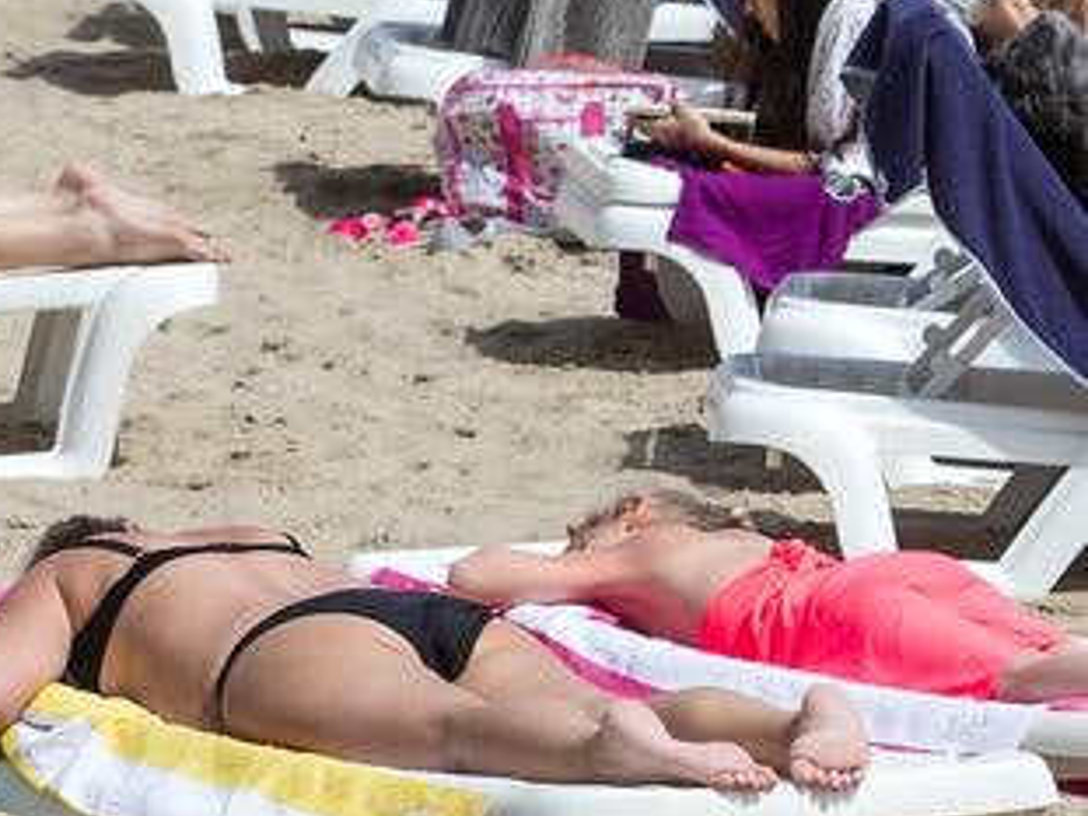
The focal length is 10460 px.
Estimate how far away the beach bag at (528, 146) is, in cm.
1721.9
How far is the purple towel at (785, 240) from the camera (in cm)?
1597.7
